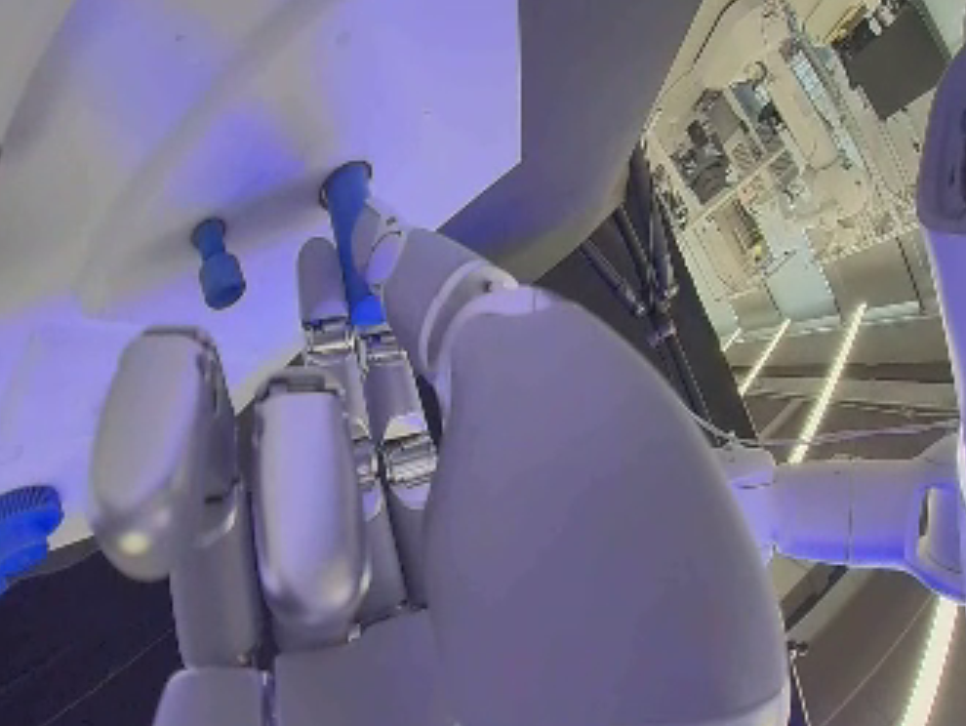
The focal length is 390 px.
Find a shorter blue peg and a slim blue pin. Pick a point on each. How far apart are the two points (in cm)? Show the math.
Shorter blue peg: pixel (218, 264), depth: about 10.0 cm
Slim blue pin: pixel (343, 229), depth: about 12.7 cm
Gap across the image: about 3.4 cm
Depth gap = 12.7 - 10.0 = 2.7 cm
Straight-line distance = sqrt(gap across the image^2 + depth gap^2) = sqrt(3.4^2 + 2.7^2) = 4.3 cm
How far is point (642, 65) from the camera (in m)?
0.225
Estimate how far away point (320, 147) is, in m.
0.116
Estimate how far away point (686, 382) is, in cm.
63.2
